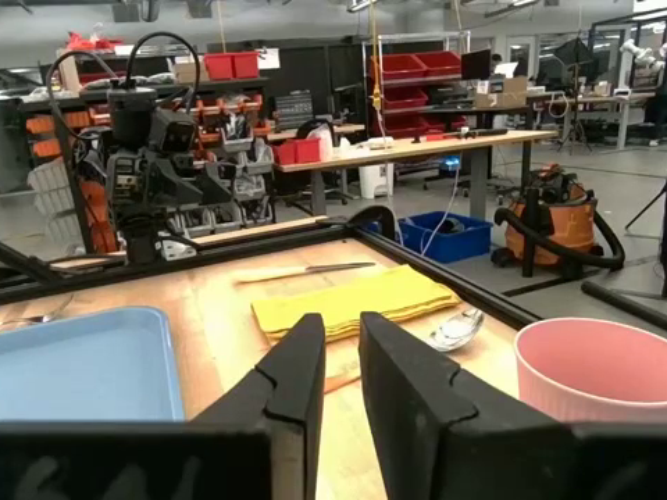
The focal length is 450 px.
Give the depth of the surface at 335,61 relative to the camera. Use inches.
I'd estimate 184.0 in.
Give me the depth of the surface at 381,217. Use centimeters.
About 83.7 cm from the camera.
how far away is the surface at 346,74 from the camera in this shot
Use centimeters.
About 469.7 cm.
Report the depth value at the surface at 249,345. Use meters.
Roughly 0.475 m from the viewpoint.
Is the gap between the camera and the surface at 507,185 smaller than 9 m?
Yes.
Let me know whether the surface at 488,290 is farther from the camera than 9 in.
Yes.
